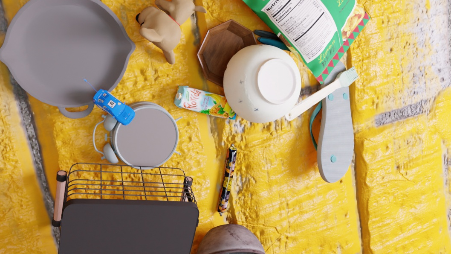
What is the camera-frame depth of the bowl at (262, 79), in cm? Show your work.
Opposite edges: (262, 44), (262, 123)
Physical size parallel to the image plane ~ 14.7 cm
Size in pixels = 123 - 44 = 79 px
Focal length ~ 390 px
Depth = focal length * physical size / size in pixels = 390 * 14.7 / 79 = 72.6 cm
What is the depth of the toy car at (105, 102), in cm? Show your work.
Opposite edges: (83, 80), (134, 116)
Physical size parallel to the image plane ~ 10.4 cm
Size in pixels = sqrt((134 - 83)**2 + (116 - 80)**2) = 62 px
Depth = focal length * physical size / size in pixels = 390 * 10.4 / 62 = 65.4 cm
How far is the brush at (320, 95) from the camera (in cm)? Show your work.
Opposite edges: (287, 120), (356, 70)
Physical size parallel to the image plane ~ 17.9 cm
Size in pixels = sqrt((356 - 287)**2 + (120 - 70)**2) = 85 px
Depth = focal length * physical size / size in pixels = 390 * 17.9 / 85 = 82.1 cm
